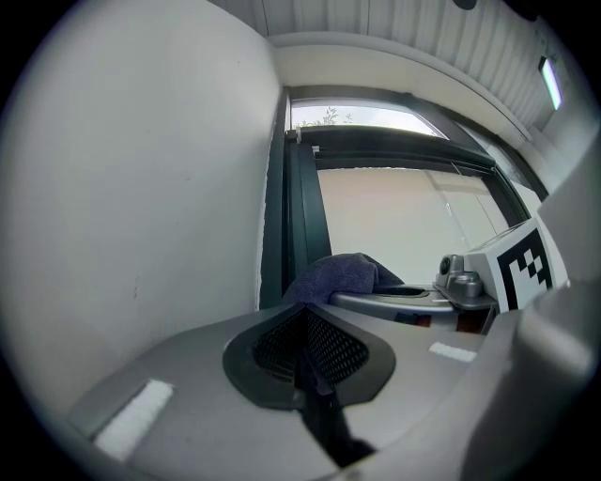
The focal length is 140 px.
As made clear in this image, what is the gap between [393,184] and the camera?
342 millimetres

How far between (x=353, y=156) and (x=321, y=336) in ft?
1.203

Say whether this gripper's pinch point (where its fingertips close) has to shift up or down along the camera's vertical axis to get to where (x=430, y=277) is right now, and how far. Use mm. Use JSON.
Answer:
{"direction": "down", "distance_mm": 32}

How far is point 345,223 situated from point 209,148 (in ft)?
0.893

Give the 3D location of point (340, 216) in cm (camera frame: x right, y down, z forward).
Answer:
(8.6, -4.6, 31.0)

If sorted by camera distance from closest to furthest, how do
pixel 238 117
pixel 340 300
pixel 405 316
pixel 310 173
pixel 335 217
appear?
pixel 405 316 → pixel 340 300 → pixel 238 117 → pixel 310 173 → pixel 335 217

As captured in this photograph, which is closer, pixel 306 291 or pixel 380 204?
pixel 306 291

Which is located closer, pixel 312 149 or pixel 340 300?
pixel 340 300

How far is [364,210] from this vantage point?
1.023ft

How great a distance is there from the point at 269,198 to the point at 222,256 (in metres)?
0.136

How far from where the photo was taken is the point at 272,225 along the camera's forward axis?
0.202 m

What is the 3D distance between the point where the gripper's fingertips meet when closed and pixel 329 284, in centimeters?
2.8

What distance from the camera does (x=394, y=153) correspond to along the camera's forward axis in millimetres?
303

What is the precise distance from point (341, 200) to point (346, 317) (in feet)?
0.954

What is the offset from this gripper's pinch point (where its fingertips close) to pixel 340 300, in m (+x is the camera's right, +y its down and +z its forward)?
(0.025, 0.002, 0.006)

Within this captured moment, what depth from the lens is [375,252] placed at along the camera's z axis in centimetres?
26.8

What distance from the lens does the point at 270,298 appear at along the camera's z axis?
159mm

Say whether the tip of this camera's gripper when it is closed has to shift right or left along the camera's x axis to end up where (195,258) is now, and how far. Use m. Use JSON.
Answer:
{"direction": "left", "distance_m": 0.091}

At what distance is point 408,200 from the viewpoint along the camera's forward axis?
0.316 metres

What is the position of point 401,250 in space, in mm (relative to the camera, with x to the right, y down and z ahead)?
(210, 28, 264)

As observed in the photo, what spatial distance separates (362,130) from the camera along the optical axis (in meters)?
0.292

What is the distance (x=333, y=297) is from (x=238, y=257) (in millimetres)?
103

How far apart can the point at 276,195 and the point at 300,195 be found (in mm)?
39

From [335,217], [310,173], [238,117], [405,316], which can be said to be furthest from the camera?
[335,217]

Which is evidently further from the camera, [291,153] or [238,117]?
[291,153]

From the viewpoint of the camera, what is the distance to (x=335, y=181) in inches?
14.05

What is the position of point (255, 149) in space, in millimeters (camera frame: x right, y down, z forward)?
(-77, -145, 207)
